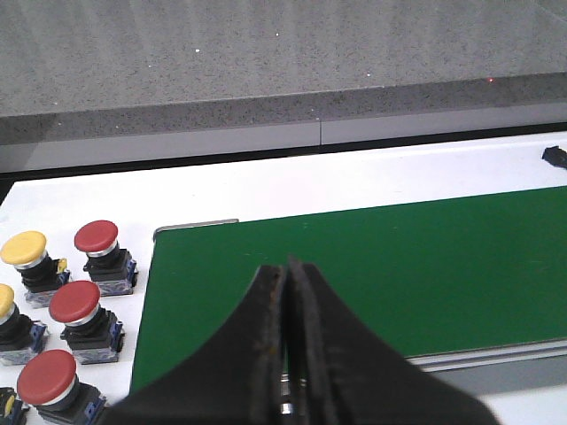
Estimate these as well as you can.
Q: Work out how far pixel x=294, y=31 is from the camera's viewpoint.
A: Approximately 68.0 centimeters.
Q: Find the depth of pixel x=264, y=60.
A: 60.3 centimeters or so.
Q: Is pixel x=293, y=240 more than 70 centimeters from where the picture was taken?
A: nope
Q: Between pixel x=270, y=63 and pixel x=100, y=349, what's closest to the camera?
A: Pixel x=100, y=349 is nearer.
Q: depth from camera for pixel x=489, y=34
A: That's 63.3 centimeters.
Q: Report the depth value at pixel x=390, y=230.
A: Roughly 38.7 centimeters from the viewpoint.
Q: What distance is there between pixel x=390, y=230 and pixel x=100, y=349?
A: It's about 26.7 centimeters.
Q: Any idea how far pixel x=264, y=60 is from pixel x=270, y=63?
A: Approximately 1.4 centimeters.
